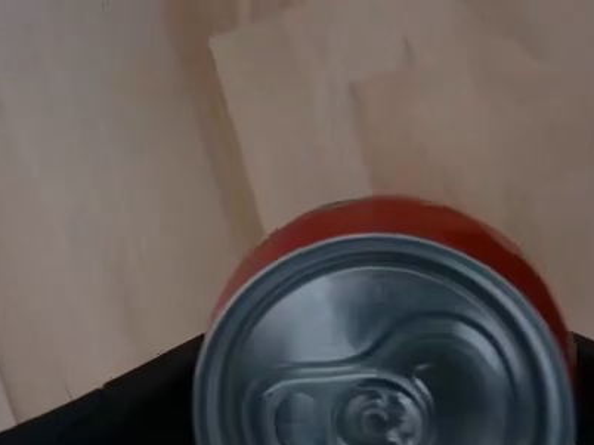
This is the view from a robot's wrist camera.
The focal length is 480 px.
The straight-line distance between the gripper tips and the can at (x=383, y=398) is 39 mm.
